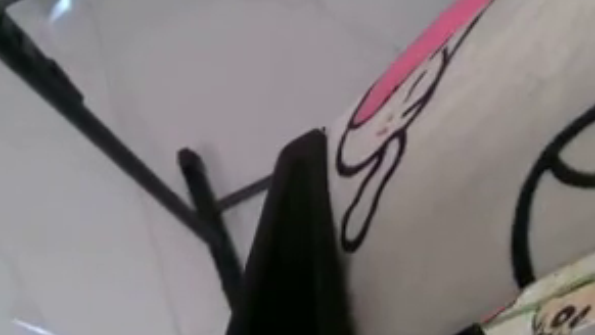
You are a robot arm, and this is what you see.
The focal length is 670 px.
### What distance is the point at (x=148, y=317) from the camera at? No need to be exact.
The point at (x=148, y=317) sits about 42 in away.

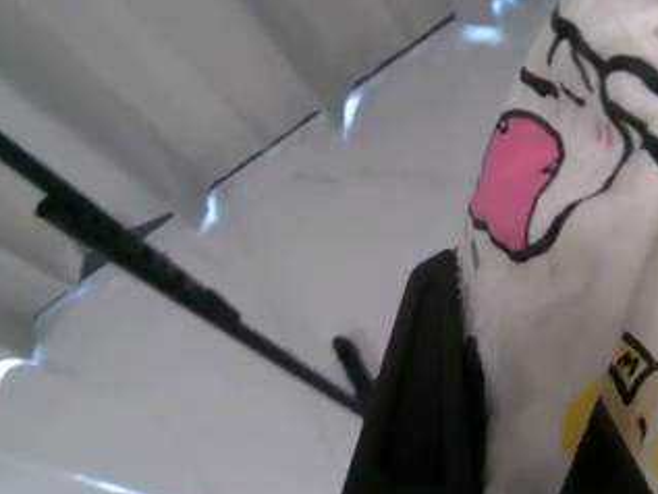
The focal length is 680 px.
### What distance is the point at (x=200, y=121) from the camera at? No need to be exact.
The point at (x=200, y=121) sits about 61 in away.

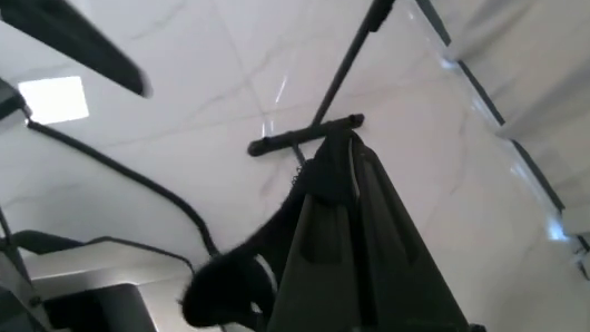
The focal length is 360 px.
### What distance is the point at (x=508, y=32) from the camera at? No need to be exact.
The point at (x=508, y=32) sits about 49 in away.

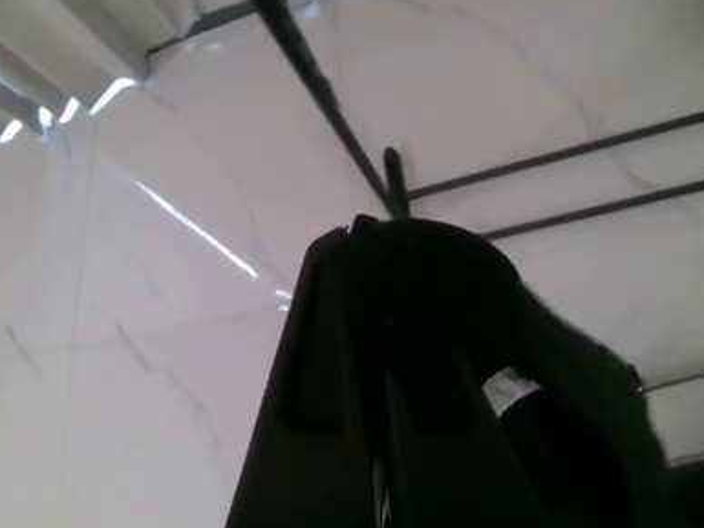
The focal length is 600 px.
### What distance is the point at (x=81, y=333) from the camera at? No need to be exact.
The point at (x=81, y=333) sits about 59 in away.

